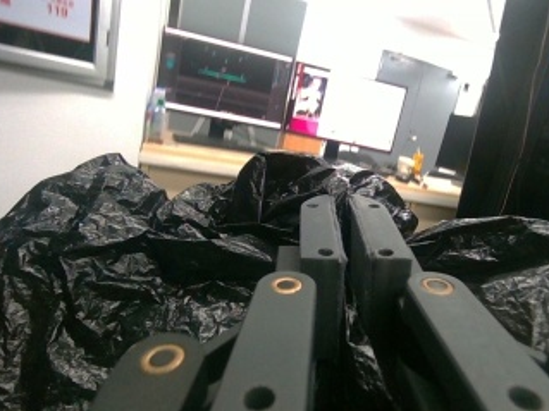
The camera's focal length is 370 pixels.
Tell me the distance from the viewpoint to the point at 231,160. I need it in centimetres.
148.6 cm
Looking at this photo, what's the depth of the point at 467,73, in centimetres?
381.6 cm
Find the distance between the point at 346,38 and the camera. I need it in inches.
151.6 in
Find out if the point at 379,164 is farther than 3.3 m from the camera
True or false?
false
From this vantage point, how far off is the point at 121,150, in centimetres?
134.6 cm
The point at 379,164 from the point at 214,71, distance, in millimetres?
1005 mm
